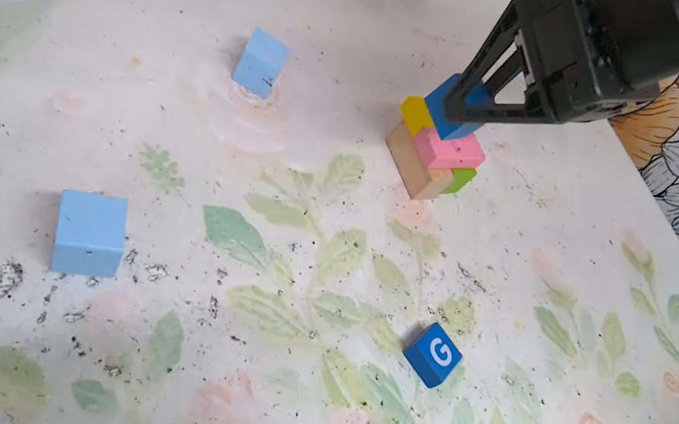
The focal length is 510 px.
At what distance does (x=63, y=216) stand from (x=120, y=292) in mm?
48

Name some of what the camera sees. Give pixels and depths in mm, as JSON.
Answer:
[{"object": "tower", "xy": [440, 155], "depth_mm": 404}]

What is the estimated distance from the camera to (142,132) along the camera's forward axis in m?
0.330

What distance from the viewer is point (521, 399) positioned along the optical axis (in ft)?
1.240

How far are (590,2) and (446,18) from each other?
0.400 m

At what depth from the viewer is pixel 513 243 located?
0.471 meters

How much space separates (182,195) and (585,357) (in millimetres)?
361

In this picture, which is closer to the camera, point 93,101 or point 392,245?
point 93,101

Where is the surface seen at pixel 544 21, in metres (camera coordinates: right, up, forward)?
(0.102, 0.088, 0.254)

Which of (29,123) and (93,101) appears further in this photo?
(93,101)

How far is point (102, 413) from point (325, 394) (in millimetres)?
121

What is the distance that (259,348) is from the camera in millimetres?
294

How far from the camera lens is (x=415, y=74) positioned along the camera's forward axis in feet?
1.748

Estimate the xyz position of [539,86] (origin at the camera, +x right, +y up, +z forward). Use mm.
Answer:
(103, 60, 262)

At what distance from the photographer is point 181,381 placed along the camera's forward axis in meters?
0.264

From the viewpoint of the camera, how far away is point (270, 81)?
39.0 cm

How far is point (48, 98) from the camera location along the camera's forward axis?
310 mm

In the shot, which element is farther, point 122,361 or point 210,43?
point 210,43
